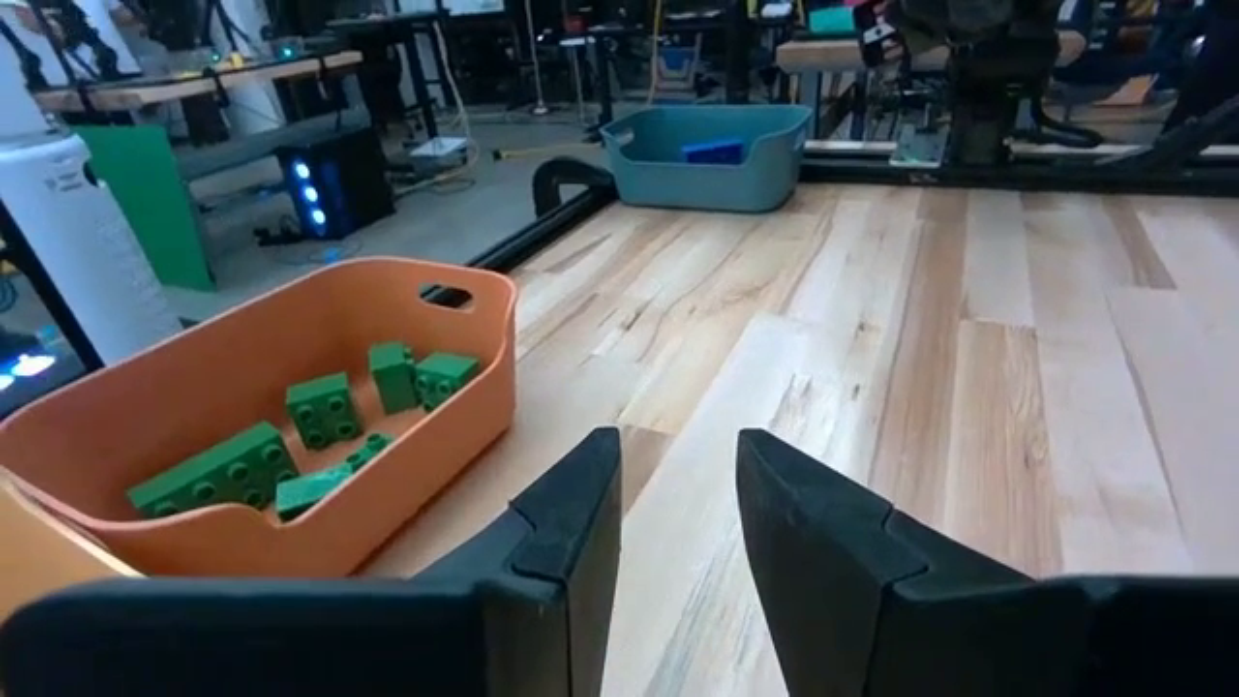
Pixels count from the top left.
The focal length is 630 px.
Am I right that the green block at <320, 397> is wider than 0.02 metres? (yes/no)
yes
